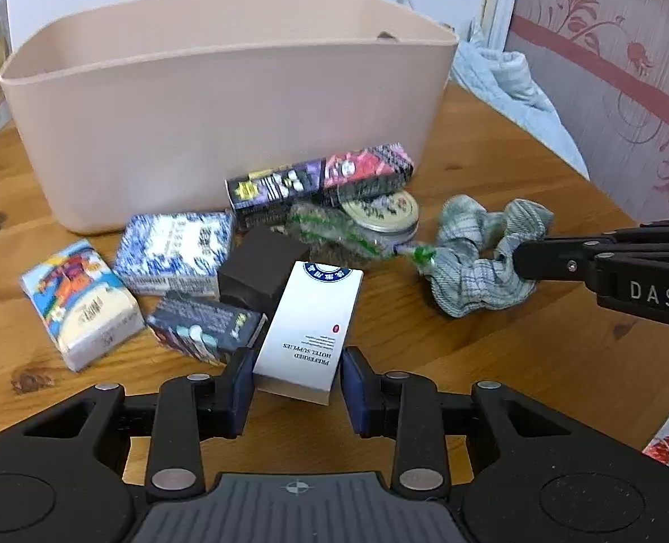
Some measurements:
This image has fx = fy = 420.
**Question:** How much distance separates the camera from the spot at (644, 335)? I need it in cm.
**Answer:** Its depth is about 23.9 cm.

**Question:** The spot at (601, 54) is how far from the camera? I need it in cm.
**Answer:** It's 60.3 cm away.

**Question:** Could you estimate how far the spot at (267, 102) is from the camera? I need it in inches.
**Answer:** It's about 8.2 in away.

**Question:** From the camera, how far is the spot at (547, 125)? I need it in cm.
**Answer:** Around 60.1 cm.

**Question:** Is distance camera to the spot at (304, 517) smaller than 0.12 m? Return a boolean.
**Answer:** true

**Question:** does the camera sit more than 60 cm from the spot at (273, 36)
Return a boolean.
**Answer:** false

